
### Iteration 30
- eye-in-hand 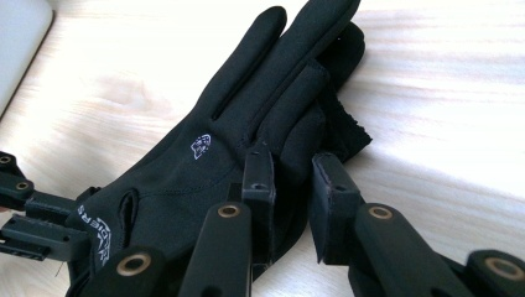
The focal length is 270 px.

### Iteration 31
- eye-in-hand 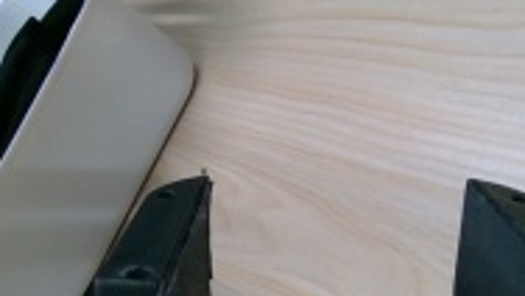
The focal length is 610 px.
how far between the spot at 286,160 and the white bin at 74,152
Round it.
About 13 centimetres, straight-line.

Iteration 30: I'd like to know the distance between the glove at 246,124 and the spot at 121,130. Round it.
My estimate is 15 centimetres.

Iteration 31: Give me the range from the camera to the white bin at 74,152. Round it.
36 centimetres, roughly.

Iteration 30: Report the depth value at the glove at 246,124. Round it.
Maybe 11 centimetres.

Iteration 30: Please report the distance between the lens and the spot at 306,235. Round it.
Around 12 centimetres.

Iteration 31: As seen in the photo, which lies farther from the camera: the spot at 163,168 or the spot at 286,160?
The spot at 163,168 is further away.

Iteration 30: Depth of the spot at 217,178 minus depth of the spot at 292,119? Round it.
2 centimetres, approximately.

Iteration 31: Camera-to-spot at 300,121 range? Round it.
About 33 centimetres from the camera.

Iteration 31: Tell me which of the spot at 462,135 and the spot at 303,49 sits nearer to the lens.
I'd say the spot at 462,135.

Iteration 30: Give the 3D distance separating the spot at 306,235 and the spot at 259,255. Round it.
About 5 centimetres.

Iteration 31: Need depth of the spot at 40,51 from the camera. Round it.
It's roughly 35 centimetres from the lens.

